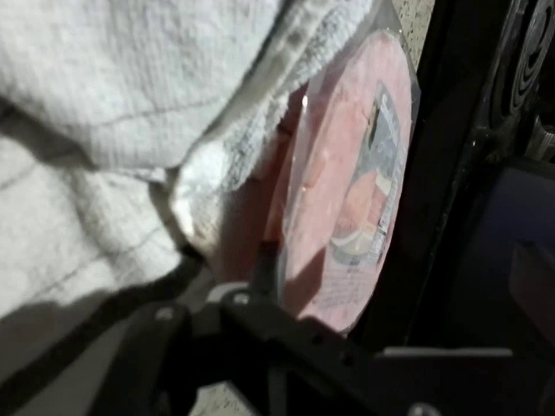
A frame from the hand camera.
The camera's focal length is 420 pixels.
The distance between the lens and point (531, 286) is 5 inches.
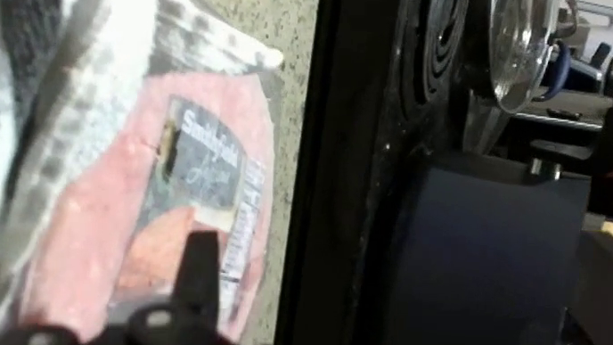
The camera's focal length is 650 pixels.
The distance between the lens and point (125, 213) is 9 inches.
